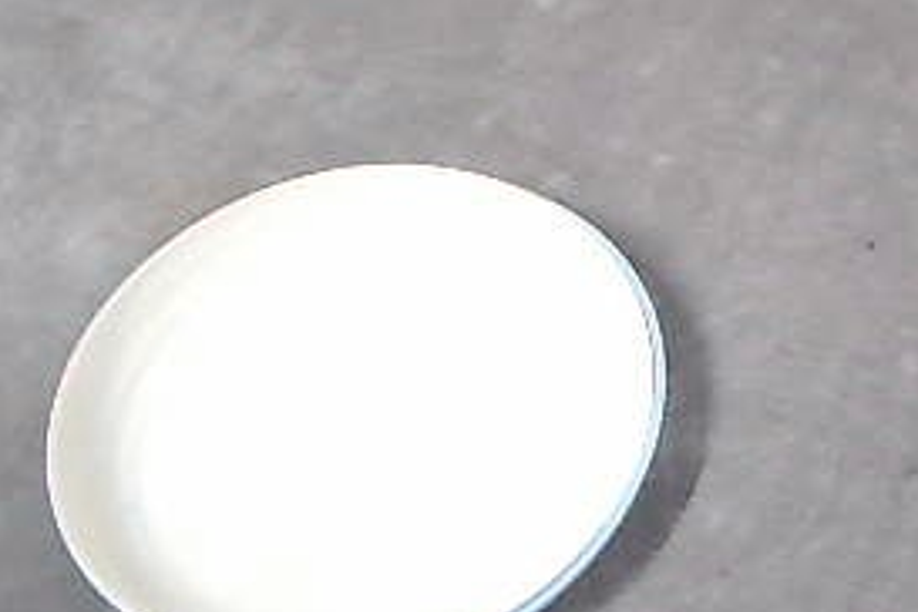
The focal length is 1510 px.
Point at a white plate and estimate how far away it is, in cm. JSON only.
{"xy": [358, 418], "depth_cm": 51.9}
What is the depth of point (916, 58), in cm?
57.8
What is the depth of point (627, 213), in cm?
56.1
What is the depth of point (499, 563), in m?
0.478
